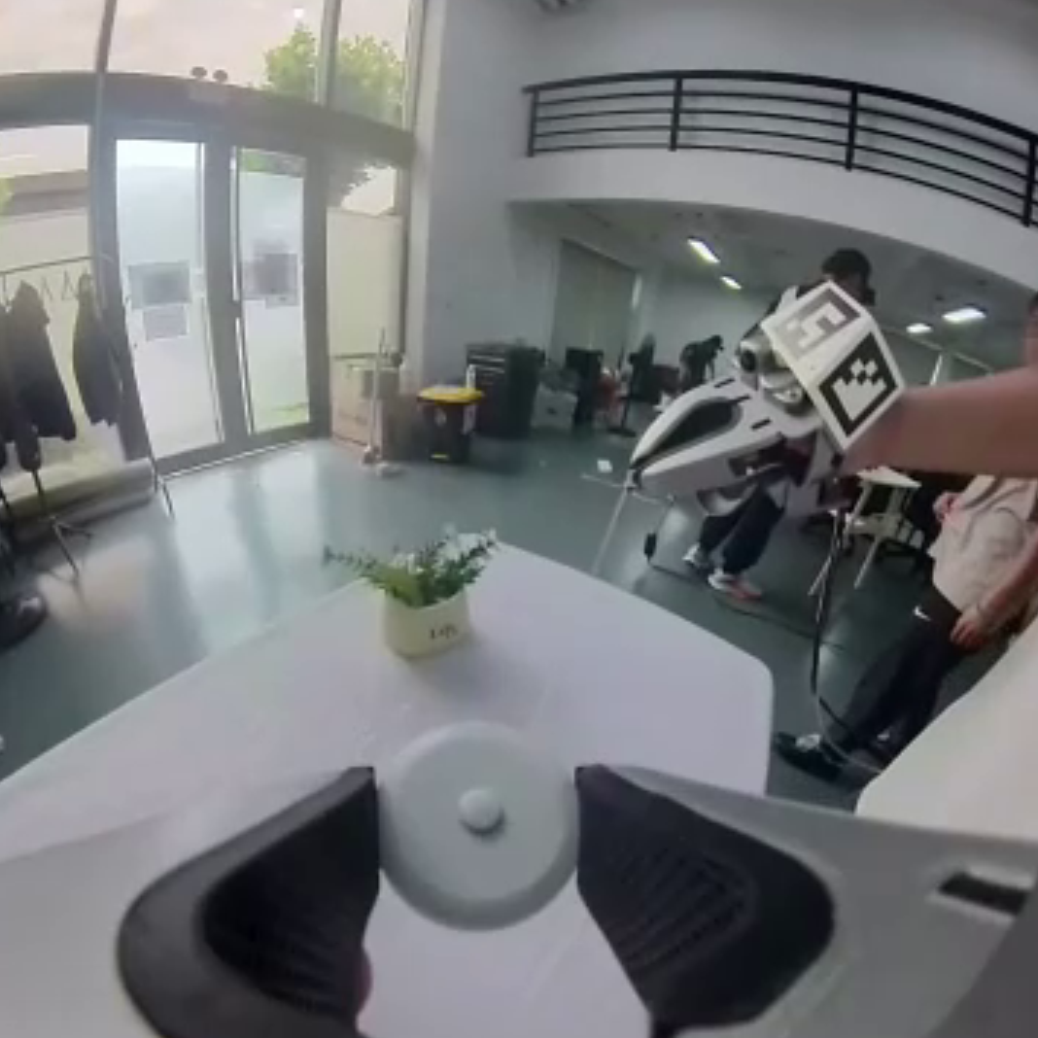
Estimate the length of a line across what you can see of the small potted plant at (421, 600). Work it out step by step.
Real size ≈ 14.5 cm
Edges: (413, 552), (431, 655)
Apparent size = √((431 - 413)² + (655 - 552)²) = 105 px
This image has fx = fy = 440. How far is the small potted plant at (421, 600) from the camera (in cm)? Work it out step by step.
Distance = focal length × real size / apparent size = 440 × 14.5 / 105 = 60.8 cm
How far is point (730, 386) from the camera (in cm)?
30.3
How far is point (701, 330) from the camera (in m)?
5.777
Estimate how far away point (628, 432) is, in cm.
522.0
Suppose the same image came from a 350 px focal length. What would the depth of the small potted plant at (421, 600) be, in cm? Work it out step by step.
Distance = focal length × real size / apparent size = 350 × 14.5 / 105 = 48.3 cm
